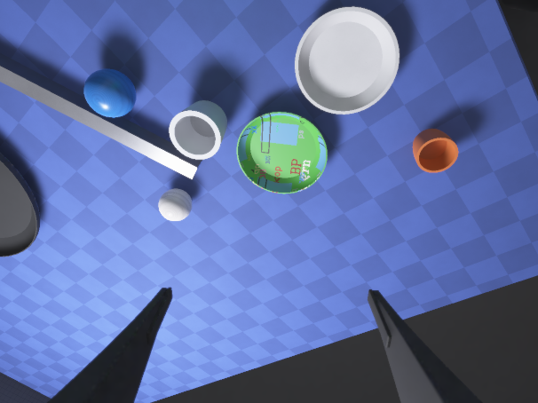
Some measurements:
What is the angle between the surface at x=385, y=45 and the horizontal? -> Around 50 deg.
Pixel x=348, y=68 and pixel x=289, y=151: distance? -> Around 10 cm.
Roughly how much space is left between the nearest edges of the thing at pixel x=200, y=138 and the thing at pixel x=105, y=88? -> Around 4 cm.
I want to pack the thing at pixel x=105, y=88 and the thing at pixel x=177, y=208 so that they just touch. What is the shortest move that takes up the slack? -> Around 9 cm.
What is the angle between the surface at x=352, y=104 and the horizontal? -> Around 53 deg.
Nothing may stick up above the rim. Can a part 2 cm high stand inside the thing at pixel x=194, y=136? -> Yes.
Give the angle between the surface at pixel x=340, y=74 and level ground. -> Around 0 deg.
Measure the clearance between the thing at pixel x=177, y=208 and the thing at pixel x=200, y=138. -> Around 6 cm.
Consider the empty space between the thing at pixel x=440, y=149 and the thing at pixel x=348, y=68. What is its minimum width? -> Around 5 cm.
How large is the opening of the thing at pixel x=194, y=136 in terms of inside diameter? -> Around 4 cm.
